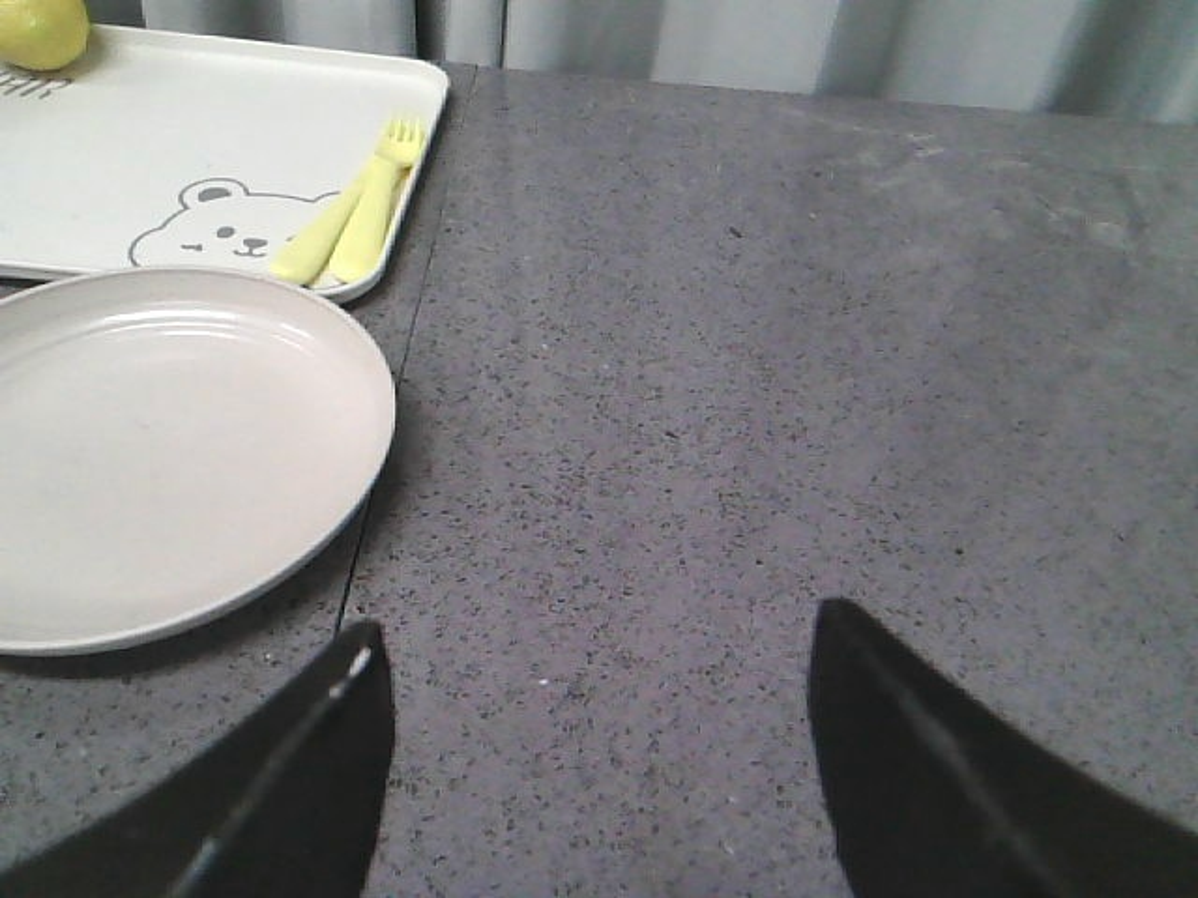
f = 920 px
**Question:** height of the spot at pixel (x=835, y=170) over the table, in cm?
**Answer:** 0.0 centimeters.

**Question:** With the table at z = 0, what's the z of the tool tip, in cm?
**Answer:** 18.0 centimeters.

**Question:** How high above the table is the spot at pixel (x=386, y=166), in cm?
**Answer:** 1.5 centimeters.

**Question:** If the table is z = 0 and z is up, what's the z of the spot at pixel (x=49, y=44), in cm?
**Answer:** 3.0 centimeters.

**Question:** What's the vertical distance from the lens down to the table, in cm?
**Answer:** 28.3 centimeters.

